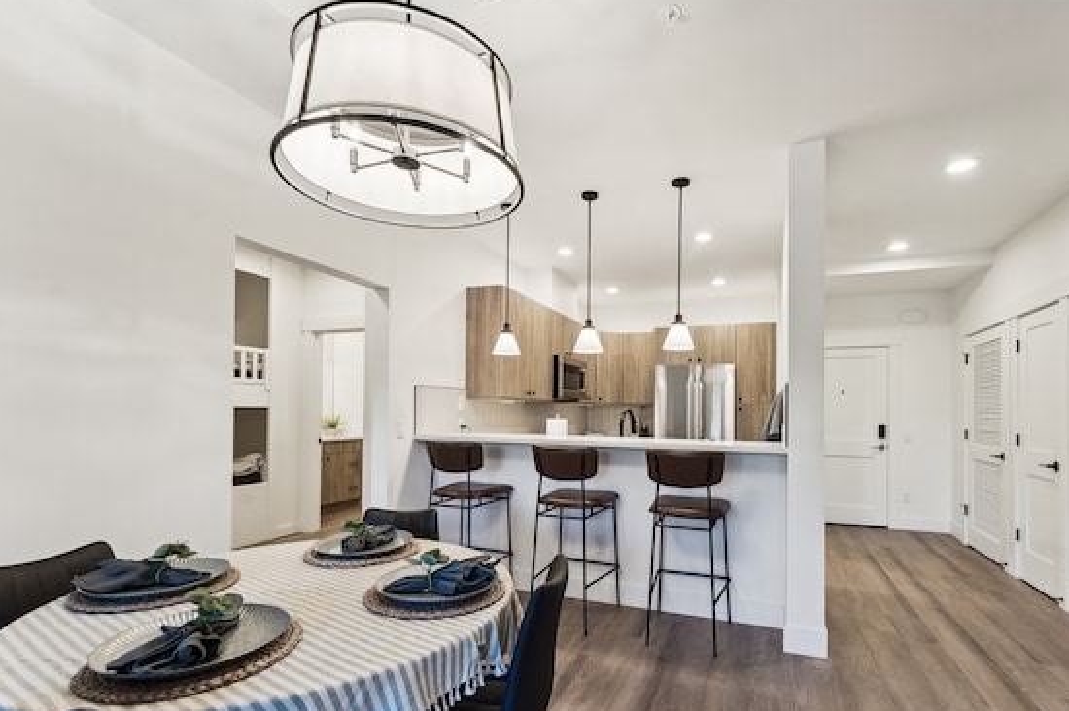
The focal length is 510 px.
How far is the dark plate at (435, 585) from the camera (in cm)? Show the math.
Endpoints: (373, 596), (497, 569)
Actual size ≈ 32.2 cm
Apparent size = √((497 - 373)² + (596 - 569)²) = 127 px
Distance from the camera = focal length × actual size / apparent size = 510 × 32.2 / 127 = 129.3 cm
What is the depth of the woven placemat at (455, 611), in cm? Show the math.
Endpoints: (362, 603), (505, 594)
Actual size ≈ 36.2 cm
Apparent size = √((505 - 362)² + (603 - 594)²) = 143 px
Distance from the camera = focal length × actual size / apparent size = 510 × 36.2 / 143 = 129.1 cm
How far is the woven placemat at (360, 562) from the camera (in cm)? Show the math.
Endpoints: (303, 561), (417, 549)
Actual size ≈ 38.2 cm
Apparent size = √((417 - 303)² + (561 - 549)²) = 115 px
Distance from the camera = focal length × actual size / apparent size = 510 × 38.2 / 115 = 169.4 cm
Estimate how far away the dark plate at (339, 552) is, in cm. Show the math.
Endpoints: (310, 549), (409, 542)
Actual size ≈ 34.1 cm
Apparent size = √((409 - 310)² + (549 - 542)²) = 99 px
Distance from the camera = focal length × actual size / apparent size = 510 × 34.1 / 99 = 175.7 cm
